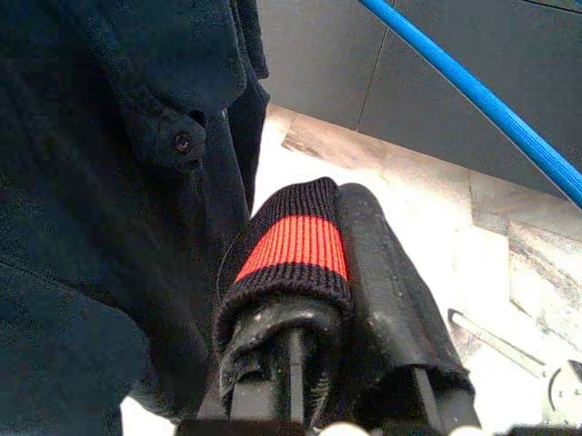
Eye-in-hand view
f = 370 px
[request] How far off is the point at (545, 156) from whoever took this picture?
a: 9.7 cm
b: 15.3 cm
[reply] b: 15.3 cm
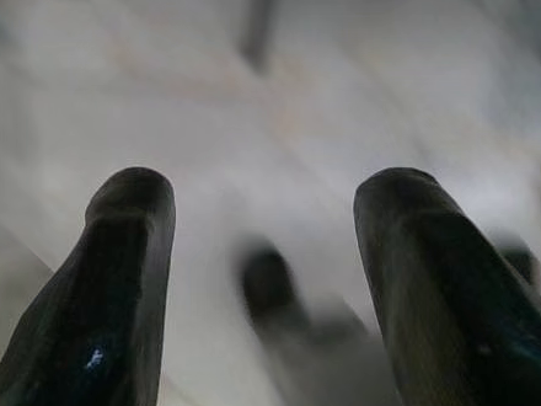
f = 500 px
[request] How far off is the point at (264, 299) from whoever took this picture?
a: 61.8 cm
b: 127.7 cm
[reply] a: 61.8 cm
